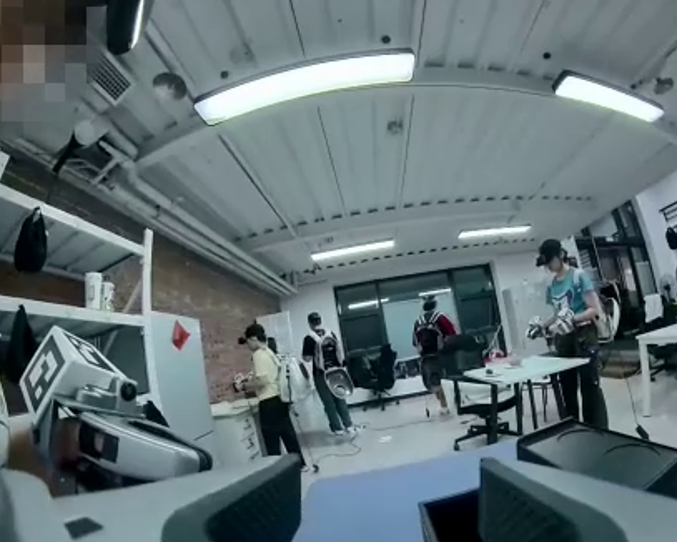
(1) Is the gap between the camera and pixel (370,408) smaller than 200 cm?
Solution: no
(2) Is the gap between the camera and pixel (501,135) smaller than 310 cm?
Solution: yes
(3) Is the gap between the camera and pixel (561,258) smaller than 50 cm?
Solution: no
(4) Is the gap between the camera and pixel (333,190) smaller than 100 cm?
Solution: no
(5) Is the gap between the camera and the box at (607,458) smaller than 8.7 cm?
Solution: no
(6) Is the gap between the camera and pixel (338,313) smaller than 300 cm?
Solution: no
